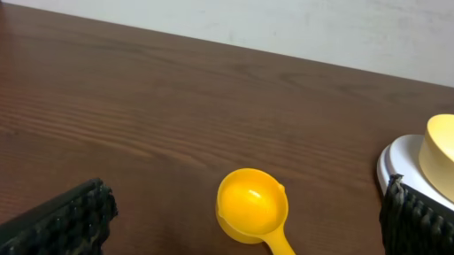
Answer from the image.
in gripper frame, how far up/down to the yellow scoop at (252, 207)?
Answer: down: 14.7 cm
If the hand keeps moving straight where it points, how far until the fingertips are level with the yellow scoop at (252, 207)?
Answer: 13.3 cm
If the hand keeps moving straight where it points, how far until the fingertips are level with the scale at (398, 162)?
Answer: 18.9 cm
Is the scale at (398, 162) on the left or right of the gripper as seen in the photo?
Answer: right
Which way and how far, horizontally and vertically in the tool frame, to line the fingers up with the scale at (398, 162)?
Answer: right: 16.9 cm / down: 13.7 cm
